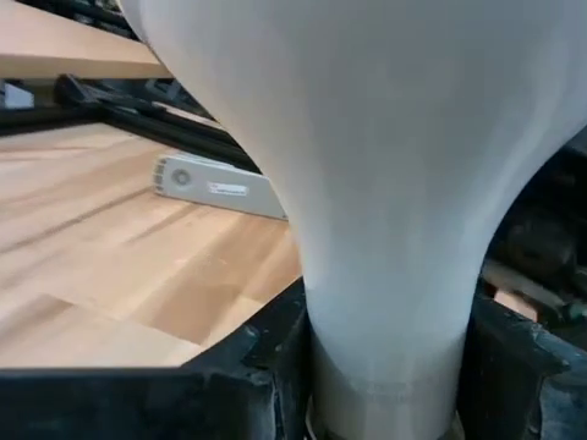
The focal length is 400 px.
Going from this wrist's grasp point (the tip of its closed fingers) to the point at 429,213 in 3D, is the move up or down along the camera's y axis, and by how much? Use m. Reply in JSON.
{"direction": "up", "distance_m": 0.021}

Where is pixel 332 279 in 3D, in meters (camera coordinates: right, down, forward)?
(0.007, 0.010, 0.068)

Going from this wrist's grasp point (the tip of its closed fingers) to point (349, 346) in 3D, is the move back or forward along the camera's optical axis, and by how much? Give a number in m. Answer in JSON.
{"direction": "back", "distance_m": 0.037}

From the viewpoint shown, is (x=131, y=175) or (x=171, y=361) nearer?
(x=171, y=361)

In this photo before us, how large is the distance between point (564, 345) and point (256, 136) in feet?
0.200

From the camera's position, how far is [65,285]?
211 mm

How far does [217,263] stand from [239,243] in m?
0.031

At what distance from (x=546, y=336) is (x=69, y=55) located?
0.519 m

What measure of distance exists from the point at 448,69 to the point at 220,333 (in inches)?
7.27

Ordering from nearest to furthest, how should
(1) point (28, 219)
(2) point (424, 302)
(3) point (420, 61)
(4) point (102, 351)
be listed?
(3) point (420, 61)
(2) point (424, 302)
(4) point (102, 351)
(1) point (28, 219)

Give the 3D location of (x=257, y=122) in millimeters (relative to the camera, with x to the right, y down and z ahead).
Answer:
(-5, -14, 57)

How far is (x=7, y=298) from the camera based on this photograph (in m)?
0.195

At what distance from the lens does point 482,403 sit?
6.9 cm

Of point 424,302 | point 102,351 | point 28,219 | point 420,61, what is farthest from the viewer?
point 28,219

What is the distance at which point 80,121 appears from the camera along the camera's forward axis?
42.7cm

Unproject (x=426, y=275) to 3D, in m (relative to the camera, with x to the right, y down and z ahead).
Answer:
(0.022, 0.009, 0.062)

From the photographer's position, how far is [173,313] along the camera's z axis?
21.0cm

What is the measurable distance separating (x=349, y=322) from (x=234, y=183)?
267 millimetres

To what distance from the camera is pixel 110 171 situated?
0.342 m

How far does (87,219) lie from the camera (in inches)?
10.67

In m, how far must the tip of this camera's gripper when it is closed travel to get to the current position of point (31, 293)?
0.173

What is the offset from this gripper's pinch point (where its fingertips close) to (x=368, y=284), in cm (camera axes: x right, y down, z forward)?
(-0.8, -1.0, -4.4)

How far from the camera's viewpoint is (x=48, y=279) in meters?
0.212

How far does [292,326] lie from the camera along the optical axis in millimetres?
74

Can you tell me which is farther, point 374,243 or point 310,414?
point 310,414
